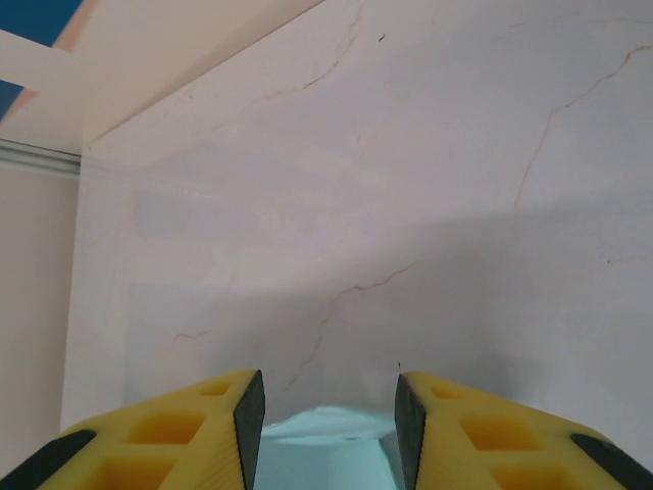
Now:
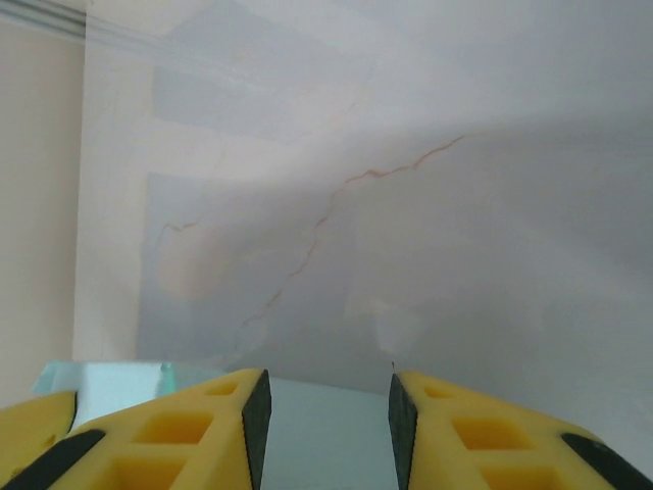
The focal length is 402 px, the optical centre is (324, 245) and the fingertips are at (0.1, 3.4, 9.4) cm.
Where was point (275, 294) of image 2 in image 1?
[292, 379]
